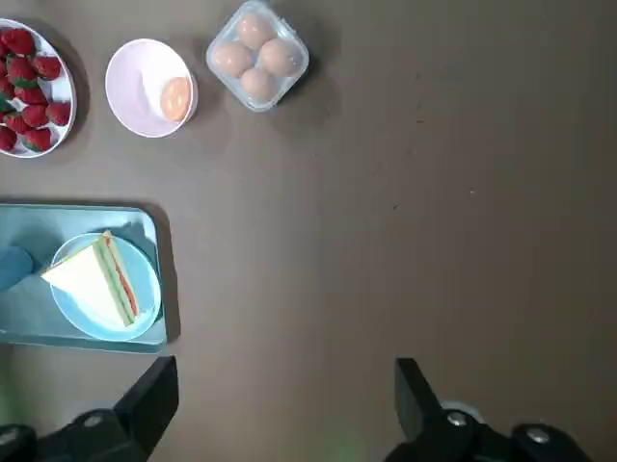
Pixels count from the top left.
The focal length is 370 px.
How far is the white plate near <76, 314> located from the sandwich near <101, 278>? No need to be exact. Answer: 129 mm
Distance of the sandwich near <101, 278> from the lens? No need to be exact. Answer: 536 mm
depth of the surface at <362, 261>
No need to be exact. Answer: 548 mm
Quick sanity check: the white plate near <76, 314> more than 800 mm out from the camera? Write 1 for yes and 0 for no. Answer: 0
